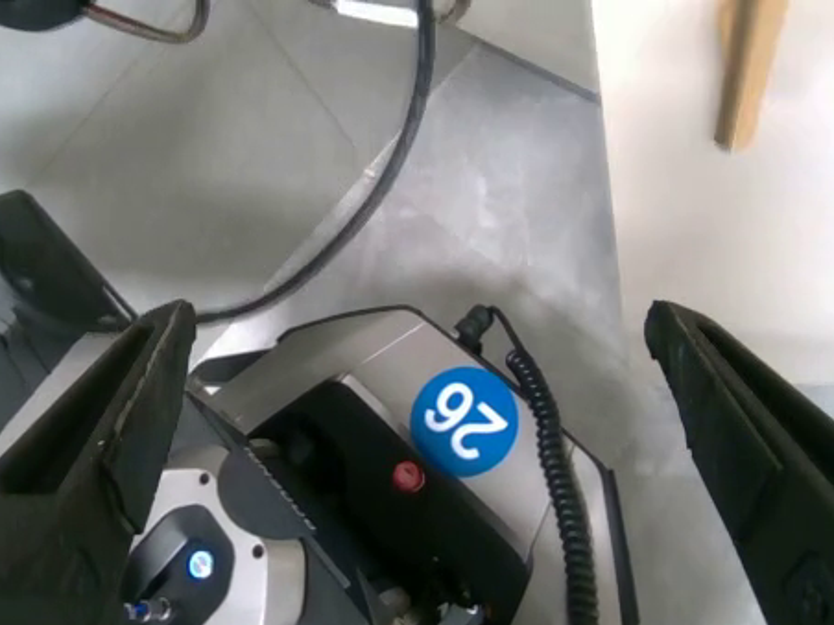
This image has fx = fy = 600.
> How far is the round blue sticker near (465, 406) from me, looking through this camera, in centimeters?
about 53.3 cm
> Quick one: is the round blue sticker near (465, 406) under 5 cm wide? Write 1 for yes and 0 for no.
0
